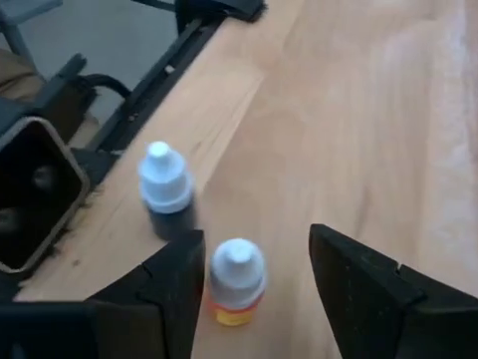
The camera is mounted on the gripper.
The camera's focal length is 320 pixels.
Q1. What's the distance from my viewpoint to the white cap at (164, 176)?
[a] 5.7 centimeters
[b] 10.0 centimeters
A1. b

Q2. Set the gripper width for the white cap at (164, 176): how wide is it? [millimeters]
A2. 17 millimeters

